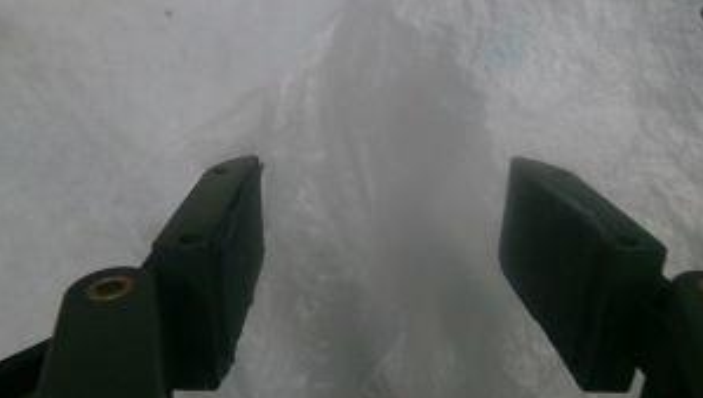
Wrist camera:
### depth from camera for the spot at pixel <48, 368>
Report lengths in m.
0.055m.

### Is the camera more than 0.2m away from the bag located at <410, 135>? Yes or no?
No.

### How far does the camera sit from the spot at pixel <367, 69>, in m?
0.139m.

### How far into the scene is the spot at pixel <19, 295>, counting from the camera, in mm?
116mm.

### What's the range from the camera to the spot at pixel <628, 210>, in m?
0.115m.

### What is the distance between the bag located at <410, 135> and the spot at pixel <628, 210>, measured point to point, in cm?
5.3cm.

